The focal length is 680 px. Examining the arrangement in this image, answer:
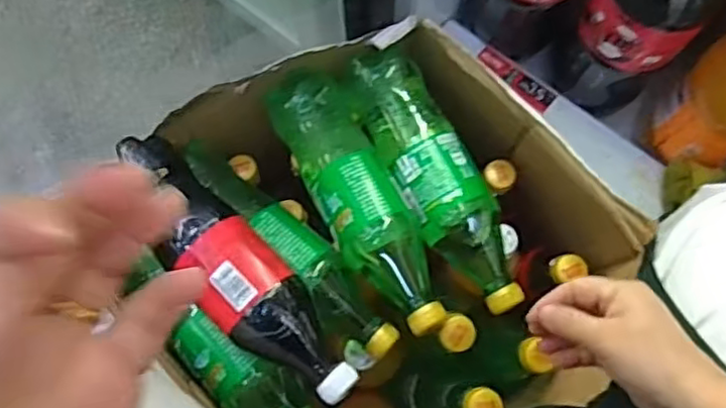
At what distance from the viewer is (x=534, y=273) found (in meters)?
0.666

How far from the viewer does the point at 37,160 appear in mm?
779

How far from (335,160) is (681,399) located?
12.31 inches

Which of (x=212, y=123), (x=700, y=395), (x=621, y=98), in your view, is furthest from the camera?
(x=621, y=98)

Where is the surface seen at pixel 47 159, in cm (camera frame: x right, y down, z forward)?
(-36.6, -5.2, 78.5)

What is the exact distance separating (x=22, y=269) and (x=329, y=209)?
380 millimetres

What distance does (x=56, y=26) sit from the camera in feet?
3.127

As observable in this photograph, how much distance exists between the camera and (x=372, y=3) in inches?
22.19

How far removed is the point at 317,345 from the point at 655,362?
0.231 m

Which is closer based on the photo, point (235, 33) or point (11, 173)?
point (11, 173)

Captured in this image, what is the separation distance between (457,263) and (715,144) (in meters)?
0.290

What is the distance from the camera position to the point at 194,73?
92.5cm

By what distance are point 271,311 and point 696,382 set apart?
0.276 metres

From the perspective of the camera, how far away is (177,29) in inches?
37.40

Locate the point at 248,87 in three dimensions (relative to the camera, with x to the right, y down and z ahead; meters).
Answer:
(-0.101, -0.102, 0.594)

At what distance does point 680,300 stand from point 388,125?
0.273m

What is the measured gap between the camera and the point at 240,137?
0.618 m

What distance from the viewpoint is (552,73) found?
2.517 feet

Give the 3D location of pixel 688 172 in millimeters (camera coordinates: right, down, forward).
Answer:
(324, -32, 672)

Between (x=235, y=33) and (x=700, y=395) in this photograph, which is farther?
(x=235, y=33)

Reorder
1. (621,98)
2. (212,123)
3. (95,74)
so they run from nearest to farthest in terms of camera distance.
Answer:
(212,123)
(621,98)
(95,74)

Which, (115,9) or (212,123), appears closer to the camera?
(212,123)

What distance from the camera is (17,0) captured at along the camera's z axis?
0.976m
